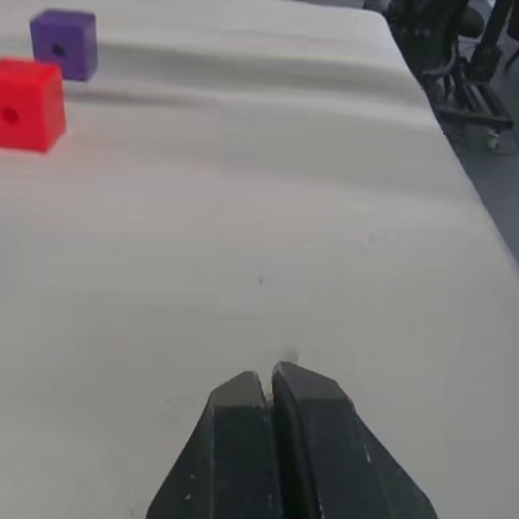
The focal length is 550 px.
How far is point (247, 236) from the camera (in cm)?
19.8
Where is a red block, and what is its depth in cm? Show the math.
Pixel: (17, 94)
Endpoints: (18, 59), (18, 147)
Span in pixels = 147 - 59 = 88 px
Real span ~ 3.8 cm
Depth = focal length * real span / span in pixels = 550 * 3.8 / 88 = 23.8 cm
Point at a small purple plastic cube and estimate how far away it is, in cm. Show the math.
Pixel: (65, 35)
Endpoints: (32, 45), (96, 45)
Span in pixels = 96 - 32 = 64 px
Real span ~ 3.3 cm
Depth = focal length * real span / span in pixels = 550 * 3.3 / 64 = 28.4 cm
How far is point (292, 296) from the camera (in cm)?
17.3
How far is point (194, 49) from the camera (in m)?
0.375
